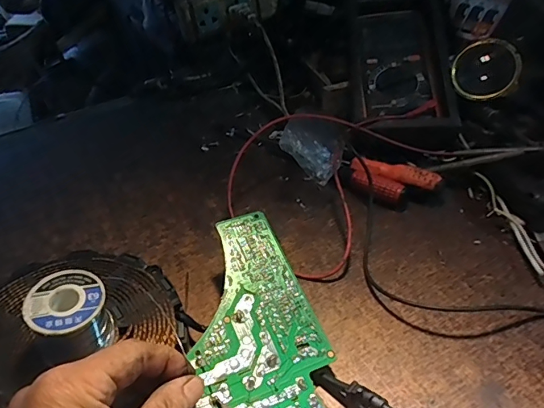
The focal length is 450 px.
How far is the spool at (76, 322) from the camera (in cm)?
31.8
